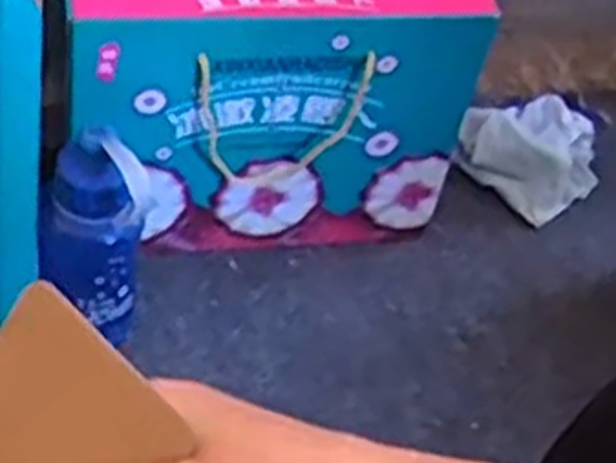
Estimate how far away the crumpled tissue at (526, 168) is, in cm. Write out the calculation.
Opposite edges: (454, 158), (593, 158)
Actual span ≈ 13.8 cm
Span in pixels = 593 - 454 = 139 px
Focal length ≈ 1180 px
Distance = focal length * actual span / span in pixels = 1180 * 13.8 / 139 = 117.2 cm
